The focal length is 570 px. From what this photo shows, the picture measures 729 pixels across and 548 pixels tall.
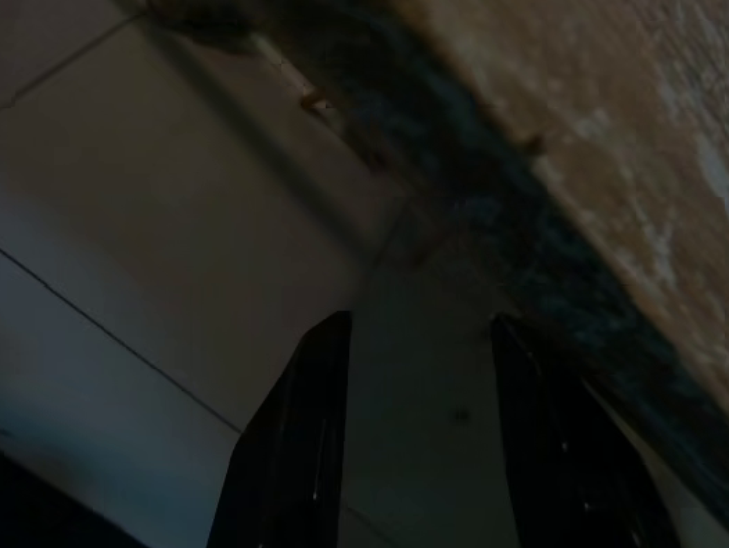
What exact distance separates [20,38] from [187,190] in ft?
1.05

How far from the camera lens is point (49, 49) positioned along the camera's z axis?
850 mm

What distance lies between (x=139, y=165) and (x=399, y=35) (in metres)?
0.89

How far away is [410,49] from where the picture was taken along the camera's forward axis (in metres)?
0.07

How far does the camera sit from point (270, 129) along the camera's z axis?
3.222 feet

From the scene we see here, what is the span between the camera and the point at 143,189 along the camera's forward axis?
87.0cm

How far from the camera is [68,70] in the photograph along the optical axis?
2.809ft

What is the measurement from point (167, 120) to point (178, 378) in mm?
410

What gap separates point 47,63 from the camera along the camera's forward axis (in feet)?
2.77

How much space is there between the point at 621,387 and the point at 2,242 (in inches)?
33.05

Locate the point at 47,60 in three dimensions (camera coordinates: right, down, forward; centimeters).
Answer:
(-47.2, -31.9, 84.6)

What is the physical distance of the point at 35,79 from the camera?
0.83 metres

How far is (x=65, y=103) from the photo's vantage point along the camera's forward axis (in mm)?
844

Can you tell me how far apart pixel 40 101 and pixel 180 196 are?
234 millimetres

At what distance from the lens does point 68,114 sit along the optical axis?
843mm

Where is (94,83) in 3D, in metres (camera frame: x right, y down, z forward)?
(-0.413, -0.292, 0.870)

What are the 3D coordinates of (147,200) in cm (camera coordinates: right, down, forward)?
(-33.0, -11.3, 87.0)
